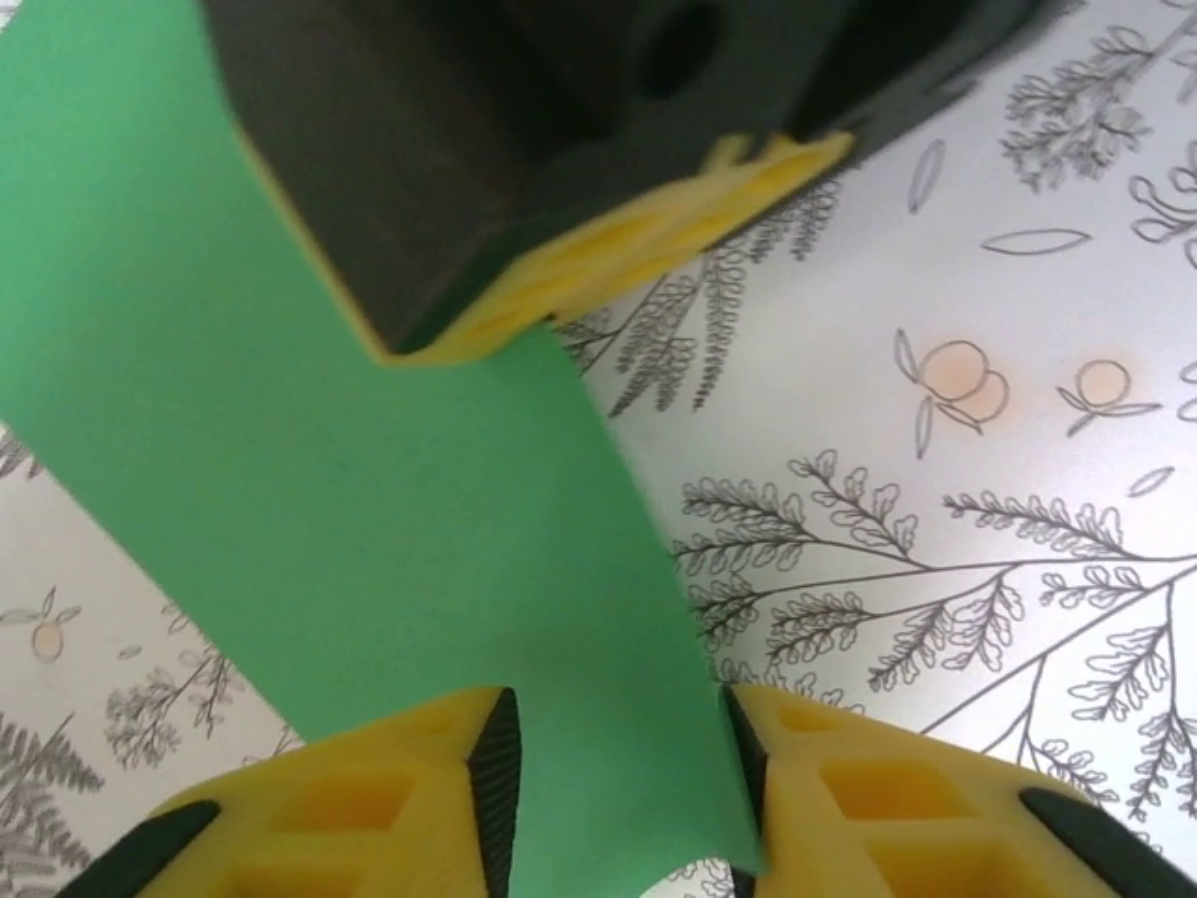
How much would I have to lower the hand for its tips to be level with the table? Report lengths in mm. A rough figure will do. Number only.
31
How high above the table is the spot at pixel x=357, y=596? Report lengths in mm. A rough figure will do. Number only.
0
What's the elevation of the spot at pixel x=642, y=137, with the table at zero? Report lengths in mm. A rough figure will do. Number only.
73
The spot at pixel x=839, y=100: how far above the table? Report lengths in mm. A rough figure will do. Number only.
59
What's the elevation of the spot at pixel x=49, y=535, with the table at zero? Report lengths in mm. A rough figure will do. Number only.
0
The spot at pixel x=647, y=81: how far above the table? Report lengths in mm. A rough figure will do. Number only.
76
